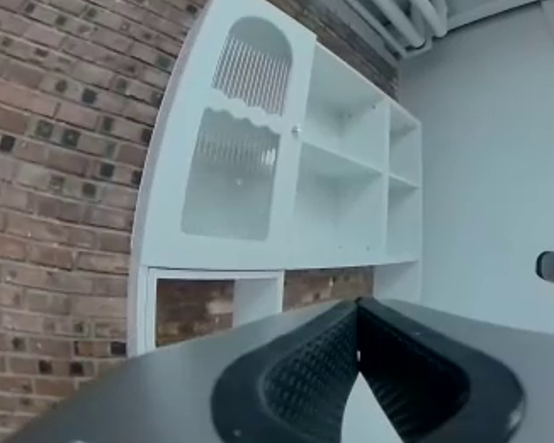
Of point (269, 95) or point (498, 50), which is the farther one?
point (498, 50)

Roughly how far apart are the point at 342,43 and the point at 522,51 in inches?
40.35

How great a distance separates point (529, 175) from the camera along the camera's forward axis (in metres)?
0.79

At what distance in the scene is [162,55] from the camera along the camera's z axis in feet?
2.25

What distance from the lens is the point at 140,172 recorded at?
0.70 metres

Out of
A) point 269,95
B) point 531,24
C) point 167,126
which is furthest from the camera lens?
point 531,24

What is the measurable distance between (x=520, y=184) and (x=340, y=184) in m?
0.86

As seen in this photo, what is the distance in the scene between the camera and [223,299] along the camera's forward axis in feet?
2.76

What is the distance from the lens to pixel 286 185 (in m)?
0.58

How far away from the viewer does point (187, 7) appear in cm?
69.9

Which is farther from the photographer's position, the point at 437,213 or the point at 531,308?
the point at 437,213

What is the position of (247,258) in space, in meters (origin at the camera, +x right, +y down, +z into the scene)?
(-0.060, 0.075, 0.539)

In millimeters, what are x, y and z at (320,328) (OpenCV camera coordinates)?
(15, 40, 94)

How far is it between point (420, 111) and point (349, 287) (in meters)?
1.11

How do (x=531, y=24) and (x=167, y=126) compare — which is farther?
(x=531, y=24)

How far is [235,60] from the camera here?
0.50 meters

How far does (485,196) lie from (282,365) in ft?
4.38

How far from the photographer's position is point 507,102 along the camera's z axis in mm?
850

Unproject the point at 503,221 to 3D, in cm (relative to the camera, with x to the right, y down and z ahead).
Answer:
(102.3, 5.0, 89.5)

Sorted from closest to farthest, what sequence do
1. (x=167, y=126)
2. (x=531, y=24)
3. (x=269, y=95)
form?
(x=167, y=126) → (x=269, y=95) → (x=531, y=24)

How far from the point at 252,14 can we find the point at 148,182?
445 mm

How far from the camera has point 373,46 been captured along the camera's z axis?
4.233ft

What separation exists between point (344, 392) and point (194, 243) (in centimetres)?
42.0
